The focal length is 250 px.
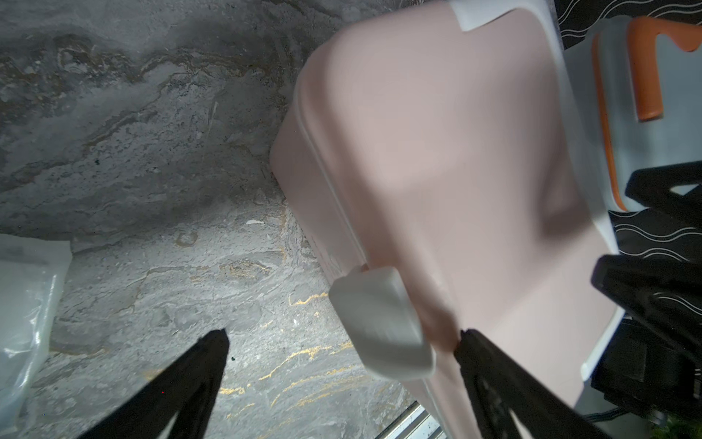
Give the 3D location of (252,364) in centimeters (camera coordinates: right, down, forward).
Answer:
(-7.9, 12.4, 20.8)

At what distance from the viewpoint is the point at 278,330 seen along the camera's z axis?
217mm

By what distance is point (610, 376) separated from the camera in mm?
278

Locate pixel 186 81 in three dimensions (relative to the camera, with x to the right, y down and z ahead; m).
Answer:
(-0.127, -0.095, 0.196)

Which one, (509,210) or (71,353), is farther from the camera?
(71,353)

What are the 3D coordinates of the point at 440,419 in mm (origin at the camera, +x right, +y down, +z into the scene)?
(47, 98, 122)

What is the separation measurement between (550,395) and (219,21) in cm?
28.8

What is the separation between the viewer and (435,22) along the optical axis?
0.335 feet

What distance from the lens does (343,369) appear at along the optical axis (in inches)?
9.52

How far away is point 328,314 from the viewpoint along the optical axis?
23.7cm

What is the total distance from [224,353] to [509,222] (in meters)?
0.139

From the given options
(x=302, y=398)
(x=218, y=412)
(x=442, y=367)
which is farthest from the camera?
(x=302, y=398)

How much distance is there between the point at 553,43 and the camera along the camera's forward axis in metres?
0.149

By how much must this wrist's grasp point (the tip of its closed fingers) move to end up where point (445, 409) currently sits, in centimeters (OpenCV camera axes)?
(4.7, 3.8, 2.0)

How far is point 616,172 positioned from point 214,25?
36.6 cm

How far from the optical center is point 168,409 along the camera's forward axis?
0.067 metres

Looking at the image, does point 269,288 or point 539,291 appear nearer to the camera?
point 539,291

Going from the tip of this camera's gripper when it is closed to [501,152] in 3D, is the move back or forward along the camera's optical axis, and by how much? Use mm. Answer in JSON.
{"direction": "forward", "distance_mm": 23}

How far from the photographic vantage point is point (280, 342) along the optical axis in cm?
21.8

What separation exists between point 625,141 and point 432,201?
0.772ft

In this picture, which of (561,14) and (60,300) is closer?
(60,300)

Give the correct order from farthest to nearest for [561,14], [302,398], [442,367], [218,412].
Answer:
[561,14] → [302,398] → [218,412] → [442,367]

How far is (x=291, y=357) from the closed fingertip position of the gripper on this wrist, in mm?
155

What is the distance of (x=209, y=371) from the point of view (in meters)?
0.085

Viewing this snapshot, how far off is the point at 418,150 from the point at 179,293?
0.199m

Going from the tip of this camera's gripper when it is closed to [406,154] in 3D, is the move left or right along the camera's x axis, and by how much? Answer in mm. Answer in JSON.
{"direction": "right", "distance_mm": 23}

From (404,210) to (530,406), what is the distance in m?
0.061
